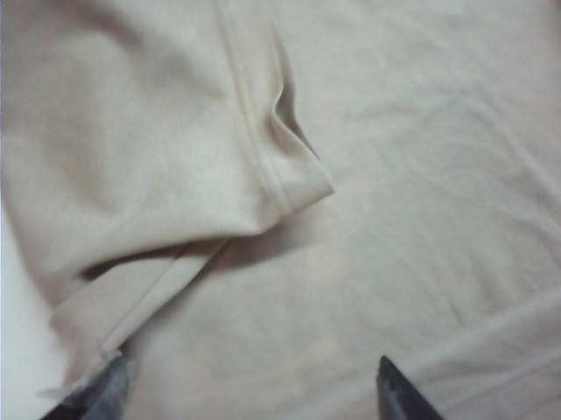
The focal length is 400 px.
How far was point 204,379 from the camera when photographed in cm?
18.1

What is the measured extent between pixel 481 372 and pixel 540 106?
17.1 centimetres

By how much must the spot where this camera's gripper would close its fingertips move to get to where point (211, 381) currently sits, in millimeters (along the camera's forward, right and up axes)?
(87, -25, -39)

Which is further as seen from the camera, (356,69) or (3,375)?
(356,69)

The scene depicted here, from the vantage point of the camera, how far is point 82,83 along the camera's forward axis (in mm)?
181

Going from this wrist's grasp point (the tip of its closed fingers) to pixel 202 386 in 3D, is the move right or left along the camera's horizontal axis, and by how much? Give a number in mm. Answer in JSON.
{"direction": "left", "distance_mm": 29}

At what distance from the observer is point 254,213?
0.187m

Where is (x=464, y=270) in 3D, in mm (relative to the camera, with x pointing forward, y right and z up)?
(230, 101, -34)

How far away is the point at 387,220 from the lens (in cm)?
21.8

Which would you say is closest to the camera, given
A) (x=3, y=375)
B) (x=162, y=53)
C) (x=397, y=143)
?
(x=3, y=375)

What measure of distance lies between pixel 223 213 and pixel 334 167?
6.6cm

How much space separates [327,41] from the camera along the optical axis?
22.5 cm

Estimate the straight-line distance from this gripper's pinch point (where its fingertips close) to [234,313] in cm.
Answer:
9.6

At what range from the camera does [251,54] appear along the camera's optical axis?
0.689 feet

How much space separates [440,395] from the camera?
0.213 metres

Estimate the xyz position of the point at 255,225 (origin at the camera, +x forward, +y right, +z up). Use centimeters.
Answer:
(18.4, -1.5, -0.7)

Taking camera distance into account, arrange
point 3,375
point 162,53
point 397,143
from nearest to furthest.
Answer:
1. point 3,375
2. point 162,53
3. point 397,143

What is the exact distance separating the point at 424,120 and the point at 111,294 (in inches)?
7.46

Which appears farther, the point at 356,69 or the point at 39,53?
the point at 356,69

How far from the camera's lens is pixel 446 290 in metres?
0.224

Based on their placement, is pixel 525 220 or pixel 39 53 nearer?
pixel 39 53

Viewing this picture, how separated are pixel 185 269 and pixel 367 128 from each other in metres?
0.123

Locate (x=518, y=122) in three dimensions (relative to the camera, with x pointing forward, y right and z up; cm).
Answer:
(25.3, 14.6, 5.6)

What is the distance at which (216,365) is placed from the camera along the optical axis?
183mm

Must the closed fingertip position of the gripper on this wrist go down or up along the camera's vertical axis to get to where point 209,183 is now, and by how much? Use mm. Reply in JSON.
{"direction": "up", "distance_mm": 51}

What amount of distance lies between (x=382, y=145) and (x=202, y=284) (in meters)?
0.122

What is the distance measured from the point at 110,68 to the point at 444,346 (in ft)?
0.726
